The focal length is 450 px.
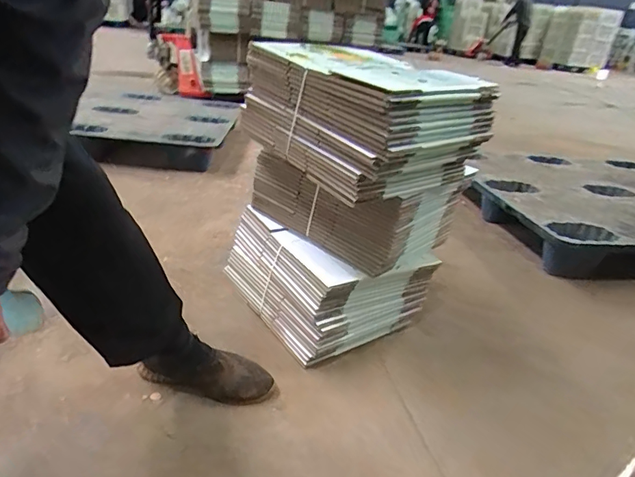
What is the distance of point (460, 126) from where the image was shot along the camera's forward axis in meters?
0.87

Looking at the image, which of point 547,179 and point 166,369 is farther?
point 547,179

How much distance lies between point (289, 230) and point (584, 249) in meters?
0.94

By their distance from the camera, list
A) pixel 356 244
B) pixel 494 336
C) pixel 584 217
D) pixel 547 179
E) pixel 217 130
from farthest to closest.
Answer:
pixel 217 130 → pixel 547 179 → pixel 584 217 → pixel 494 336 → pixel 356 244

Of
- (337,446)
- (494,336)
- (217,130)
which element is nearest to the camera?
(337,446)

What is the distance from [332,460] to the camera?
0.79 meters

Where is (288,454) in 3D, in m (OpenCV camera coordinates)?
(-0.051, 0.380, 0.795)

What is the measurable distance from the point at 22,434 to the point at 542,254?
1.53 m

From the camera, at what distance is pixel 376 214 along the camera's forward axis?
0.91 meters

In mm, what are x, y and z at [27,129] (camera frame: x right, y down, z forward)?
(-249, -94, 386)

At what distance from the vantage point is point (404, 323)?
1128mm

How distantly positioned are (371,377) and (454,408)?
0.18 metres

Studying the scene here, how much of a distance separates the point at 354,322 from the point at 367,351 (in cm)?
9.1

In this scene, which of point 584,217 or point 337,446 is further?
point 584,217

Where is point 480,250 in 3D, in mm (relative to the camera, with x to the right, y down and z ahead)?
(588, 43, 1629)

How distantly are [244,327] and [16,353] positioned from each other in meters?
0.47

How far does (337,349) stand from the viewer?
1.00 m

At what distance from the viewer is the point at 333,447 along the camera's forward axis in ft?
2.67

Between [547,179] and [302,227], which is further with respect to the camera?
[547,179]

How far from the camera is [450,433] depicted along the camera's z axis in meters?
0.87

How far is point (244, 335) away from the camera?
3.498 ft

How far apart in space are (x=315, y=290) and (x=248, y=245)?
316mm

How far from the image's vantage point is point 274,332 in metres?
1.06
